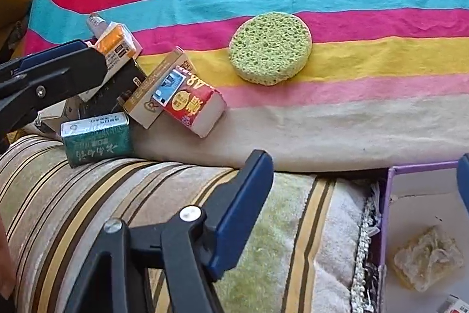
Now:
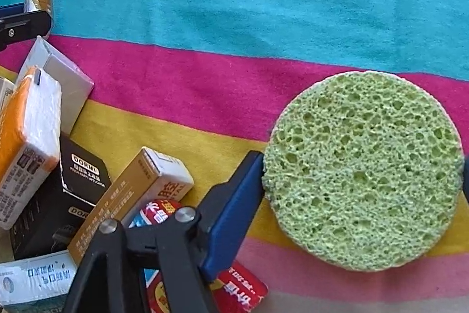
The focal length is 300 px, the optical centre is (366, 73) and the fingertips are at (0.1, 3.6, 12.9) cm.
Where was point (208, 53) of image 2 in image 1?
[205, 22]
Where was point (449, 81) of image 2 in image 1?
[317, 12]
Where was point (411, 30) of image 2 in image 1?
out of view
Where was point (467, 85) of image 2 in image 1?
[326, 13]
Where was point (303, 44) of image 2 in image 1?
[249, 10]
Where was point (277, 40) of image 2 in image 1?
[237, 10]
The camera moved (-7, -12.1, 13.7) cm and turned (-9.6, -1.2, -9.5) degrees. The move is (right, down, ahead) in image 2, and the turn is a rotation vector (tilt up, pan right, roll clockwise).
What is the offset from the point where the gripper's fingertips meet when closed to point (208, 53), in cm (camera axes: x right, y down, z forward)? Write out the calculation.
Match in image 1: (205, 22)
Lens distortion: too large to triangulate
Depth ≈ 14.1 cm
Right of the camera ≈ -8.3 cm
Down from the camera ≈ -1.1 cm
Offset = (right, down, depth) − fingertips = (-8.3, -1.1, 14.1) − (0.1, 3.6, 12.9) = (-8.4, -4.7, 1.2) cm
Between the fingers? no
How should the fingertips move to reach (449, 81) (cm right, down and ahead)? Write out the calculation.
Match in image 1: (317, 12)
Lens distortion: small
Corrected for the turn = (317, 12) rotated by (9.6, 1.2, 9.5) degrees = (337, -50)
Shift in y = -50 − 81 = -131 px
Pixels from centre = -50 − 73 = -123 px
Depth = (focal length × move down − pixels from centre × move ahead) ÷ shift = (300 × (-12.1) − (-123) × 13.7) ÷ (-131) = (-3630 − (-1685.1)) ÷ (-131) = -1944.9 ÷ (-131) = 14.8 cm
Right of the camera ≈ 4.3 cm
Down from the camera ≈ 0.4 cm
Offset = (right, down, depth) − fingertips = (4.3, 0.4, 14.8) − (0.1, 3.6, 12.9) = (4.2, -3.2, 1.9) cm
Between the fingers? no
